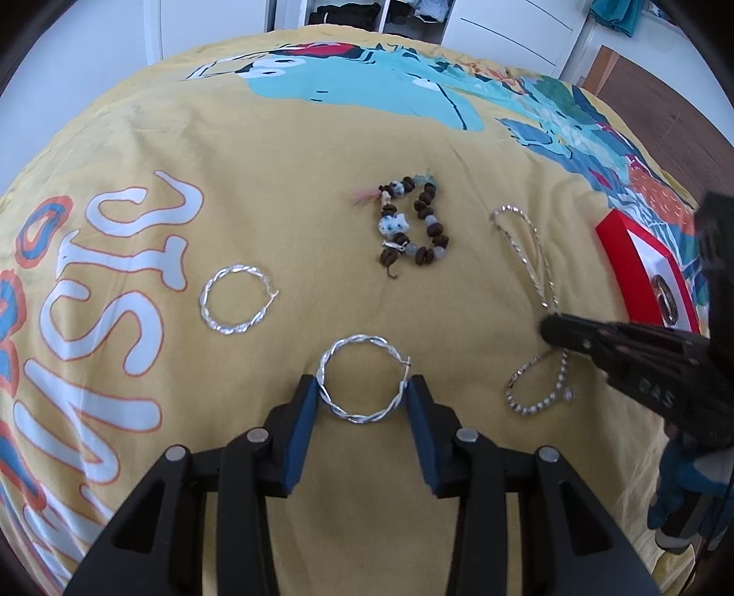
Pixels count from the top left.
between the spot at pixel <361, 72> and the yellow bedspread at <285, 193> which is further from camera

The spot at pixel <361, 72>

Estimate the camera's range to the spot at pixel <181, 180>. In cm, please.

15.4 cm

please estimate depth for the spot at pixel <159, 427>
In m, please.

0.087 m

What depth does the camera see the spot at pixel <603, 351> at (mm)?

96 mm

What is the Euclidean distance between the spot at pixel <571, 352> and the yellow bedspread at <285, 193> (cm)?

21.3 cm

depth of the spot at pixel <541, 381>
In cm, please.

13.3 cm

